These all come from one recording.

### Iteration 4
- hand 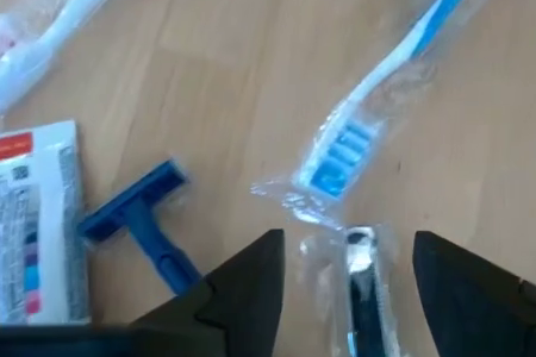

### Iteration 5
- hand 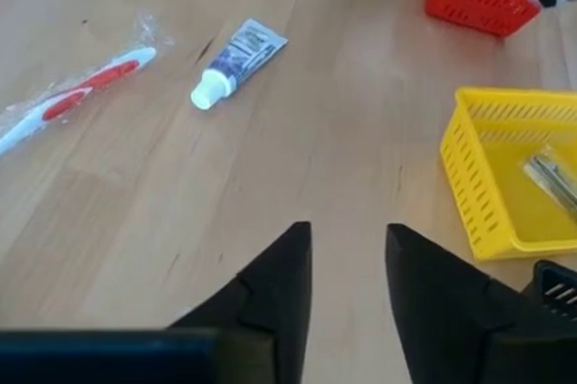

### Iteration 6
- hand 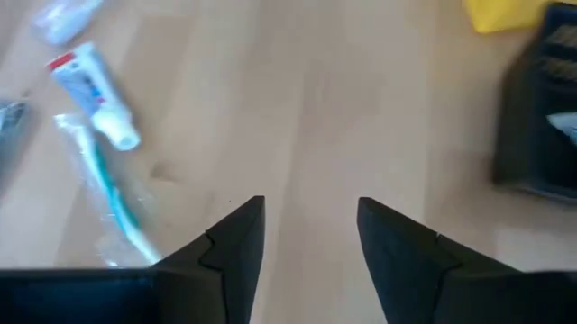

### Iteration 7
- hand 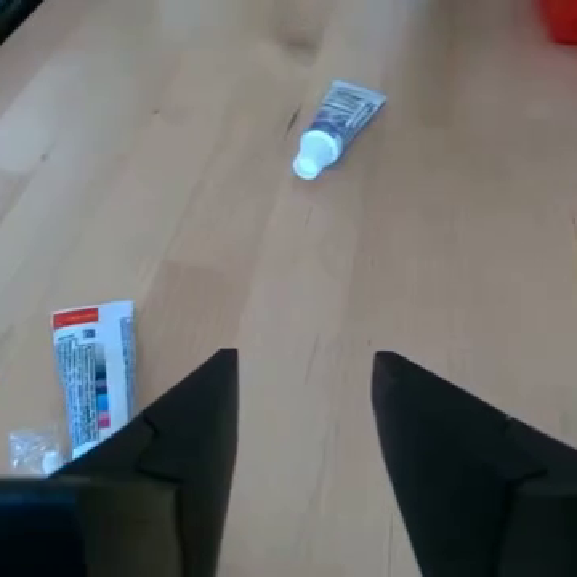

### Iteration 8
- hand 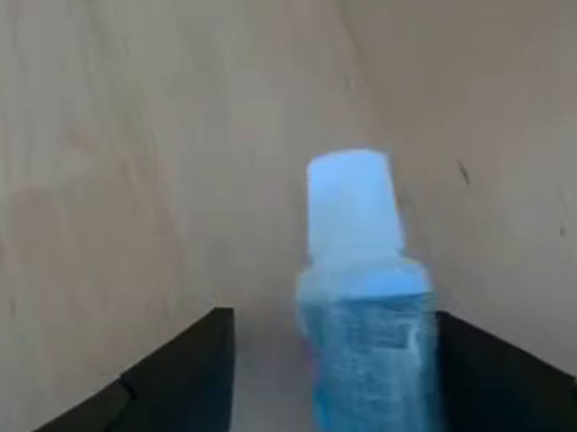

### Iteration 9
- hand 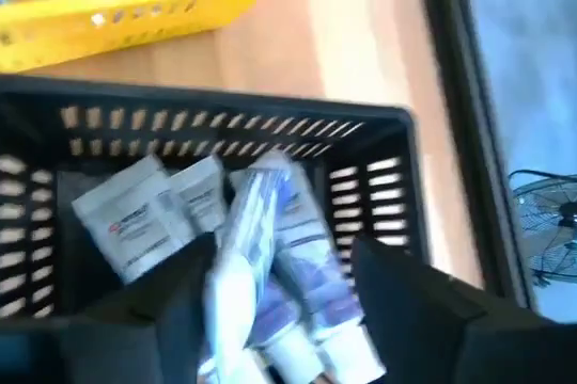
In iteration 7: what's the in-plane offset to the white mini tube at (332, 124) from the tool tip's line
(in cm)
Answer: 2.9 right, then 3.9 up
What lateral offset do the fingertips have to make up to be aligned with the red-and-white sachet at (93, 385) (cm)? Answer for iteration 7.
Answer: 7.9 left
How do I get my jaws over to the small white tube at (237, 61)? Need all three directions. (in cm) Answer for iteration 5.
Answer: 6.4 left, then 1.9 up, then 21.9 forward
